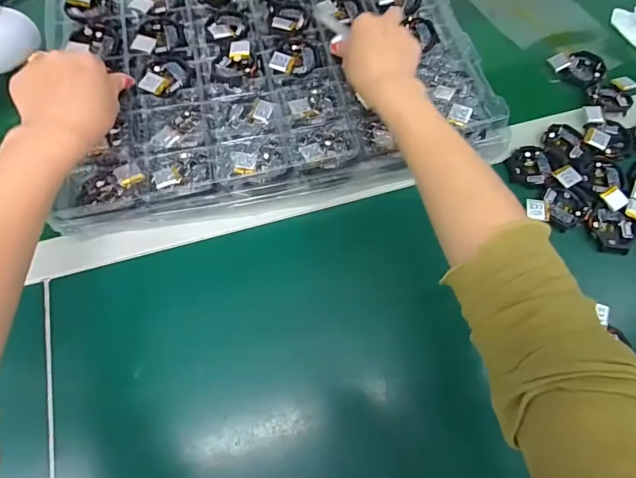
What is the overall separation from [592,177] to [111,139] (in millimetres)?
502

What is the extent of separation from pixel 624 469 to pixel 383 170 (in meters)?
0.304

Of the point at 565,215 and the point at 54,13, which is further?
the point at 54,13

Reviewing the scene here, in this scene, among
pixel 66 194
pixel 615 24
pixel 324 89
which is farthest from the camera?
pixel 615 24

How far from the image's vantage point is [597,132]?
438 millimetres

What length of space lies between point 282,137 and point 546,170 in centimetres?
28.3

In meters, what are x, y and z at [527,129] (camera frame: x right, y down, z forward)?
(0.241, -0.126, 0.463)

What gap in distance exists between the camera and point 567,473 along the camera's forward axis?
206mm

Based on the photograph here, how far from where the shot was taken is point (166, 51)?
46.0 centimetres

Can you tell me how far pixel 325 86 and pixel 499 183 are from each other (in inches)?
9.03

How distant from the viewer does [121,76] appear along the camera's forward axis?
420 millimetres

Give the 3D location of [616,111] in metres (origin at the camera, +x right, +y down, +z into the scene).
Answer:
(0.346, -0.147, 0.457)

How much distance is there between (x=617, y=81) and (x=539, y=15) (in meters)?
0.142

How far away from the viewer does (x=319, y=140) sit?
16.47 inches

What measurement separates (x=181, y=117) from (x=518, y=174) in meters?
0.358

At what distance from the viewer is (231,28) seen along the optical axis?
467mm

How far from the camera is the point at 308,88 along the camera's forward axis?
45.0cm

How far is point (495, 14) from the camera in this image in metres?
0.521

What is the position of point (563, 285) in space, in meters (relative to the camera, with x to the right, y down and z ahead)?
(0.155, 0.029, 0.256)

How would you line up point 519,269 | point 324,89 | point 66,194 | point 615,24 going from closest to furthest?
point 519,269 < point 66,194 < point 324,89 < point 615,24

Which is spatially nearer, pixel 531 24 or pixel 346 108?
pixel 346 108

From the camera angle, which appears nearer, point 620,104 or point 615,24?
point 620,104

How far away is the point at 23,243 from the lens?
11.21 inches
